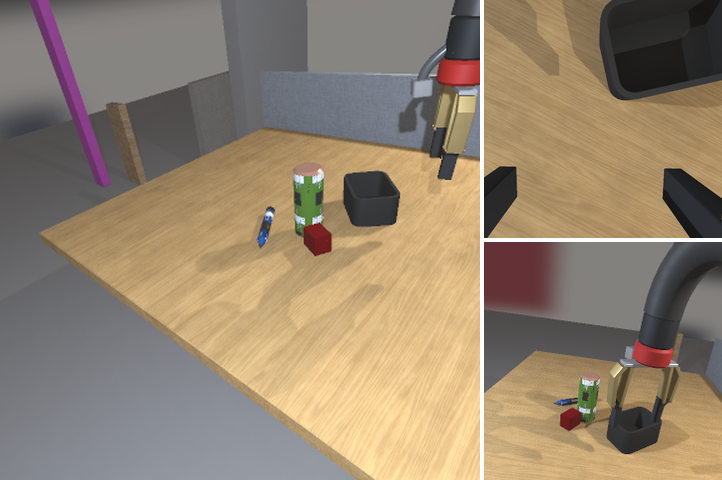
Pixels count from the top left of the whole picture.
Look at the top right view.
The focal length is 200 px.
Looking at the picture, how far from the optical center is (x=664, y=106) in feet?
0.783

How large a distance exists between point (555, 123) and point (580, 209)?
0.108 meters

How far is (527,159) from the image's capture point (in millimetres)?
237

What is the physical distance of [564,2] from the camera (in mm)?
226

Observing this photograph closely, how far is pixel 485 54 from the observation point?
0.227 m

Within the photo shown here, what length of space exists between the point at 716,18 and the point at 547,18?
0.576ft

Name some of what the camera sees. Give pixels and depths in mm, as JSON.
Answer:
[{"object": "bin", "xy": [671, 44], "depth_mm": 231}]

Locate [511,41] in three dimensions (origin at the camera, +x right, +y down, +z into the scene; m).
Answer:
(-0.105, -0.088, 0.227)

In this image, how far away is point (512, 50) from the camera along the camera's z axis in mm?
228

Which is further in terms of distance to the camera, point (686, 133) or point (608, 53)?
point (686, 133)

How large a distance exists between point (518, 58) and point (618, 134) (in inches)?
5.70

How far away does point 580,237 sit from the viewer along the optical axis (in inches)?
9.71

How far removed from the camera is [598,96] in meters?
0.235

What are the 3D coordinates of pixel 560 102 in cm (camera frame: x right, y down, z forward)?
(-4.9, -2.0, 23.4)

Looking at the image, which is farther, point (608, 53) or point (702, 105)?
point (702, 105)

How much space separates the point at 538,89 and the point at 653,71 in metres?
0.132

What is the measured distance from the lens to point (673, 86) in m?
0.178
